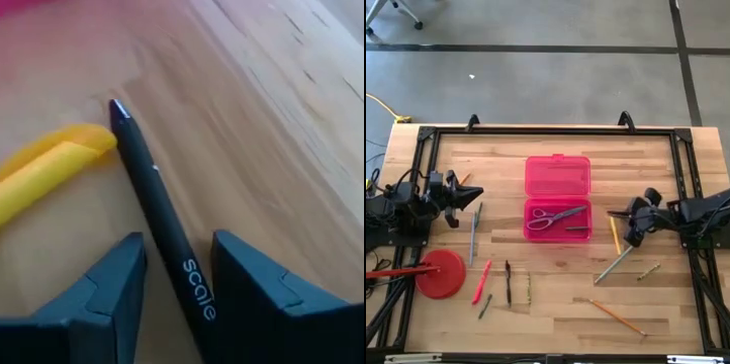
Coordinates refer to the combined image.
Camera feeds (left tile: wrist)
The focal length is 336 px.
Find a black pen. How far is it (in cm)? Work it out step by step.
Pixel: (161, 221)
Opposite edges: (115, 100), (211, 337)
Size in pixels = sqrt((211 - 115)^2 + (337 - 100)^2) = 256 px
Real size ≈ 7.3 cm
Depth = focal length * real size / size in pixels = 336 * 7.3 / 256 = 9.6 cm
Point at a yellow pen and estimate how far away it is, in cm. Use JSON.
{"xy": [2, 196], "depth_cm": 9.2}
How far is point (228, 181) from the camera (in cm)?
10.3
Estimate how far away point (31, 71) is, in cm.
11.5
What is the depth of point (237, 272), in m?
0.077
